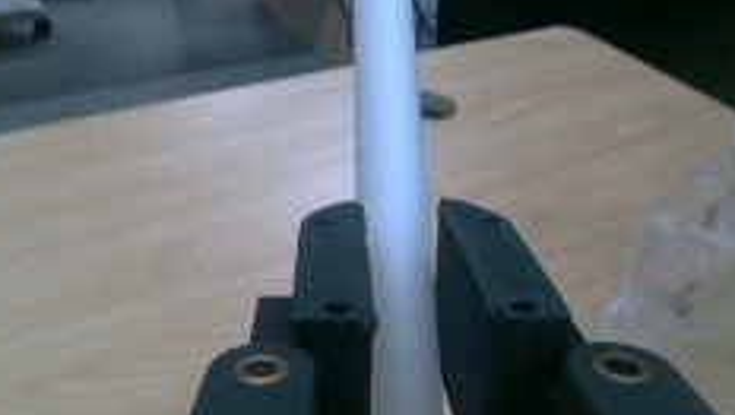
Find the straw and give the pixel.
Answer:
[388, 128]

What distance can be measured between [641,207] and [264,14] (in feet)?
5.971

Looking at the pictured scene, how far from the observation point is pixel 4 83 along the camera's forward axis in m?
1.640

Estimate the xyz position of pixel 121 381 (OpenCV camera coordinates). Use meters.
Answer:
(-0.117, 0.083, 0.319)

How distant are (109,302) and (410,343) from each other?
298mm

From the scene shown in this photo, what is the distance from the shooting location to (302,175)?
47.0cm

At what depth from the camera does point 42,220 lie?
1.323ft

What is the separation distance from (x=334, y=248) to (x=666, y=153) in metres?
0.511

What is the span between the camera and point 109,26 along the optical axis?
1.943 metres

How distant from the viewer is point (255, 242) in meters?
0.409

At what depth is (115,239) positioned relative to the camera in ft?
1.308

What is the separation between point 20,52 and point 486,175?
1.668 m

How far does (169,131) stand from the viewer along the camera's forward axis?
49.7cm

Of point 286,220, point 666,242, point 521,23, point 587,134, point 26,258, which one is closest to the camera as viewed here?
point 666,242

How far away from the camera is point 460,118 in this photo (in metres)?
0.554

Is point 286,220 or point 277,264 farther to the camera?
point 286,220

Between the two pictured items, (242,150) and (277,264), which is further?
(242,150)

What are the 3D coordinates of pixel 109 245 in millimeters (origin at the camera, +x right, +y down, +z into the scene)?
(-151, 22, 393)
